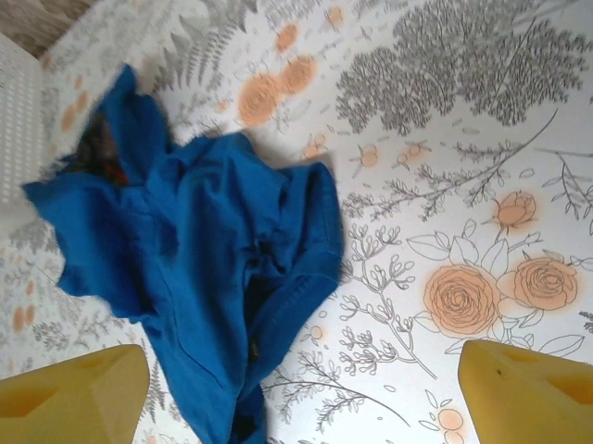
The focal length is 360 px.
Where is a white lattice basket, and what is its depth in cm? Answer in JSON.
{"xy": [21, 133], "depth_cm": 53.6}
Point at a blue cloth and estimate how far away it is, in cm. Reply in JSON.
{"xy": [215, 252], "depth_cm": 25.8}
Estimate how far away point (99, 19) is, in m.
0.499
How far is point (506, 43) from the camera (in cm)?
20.2
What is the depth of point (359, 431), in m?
0.223
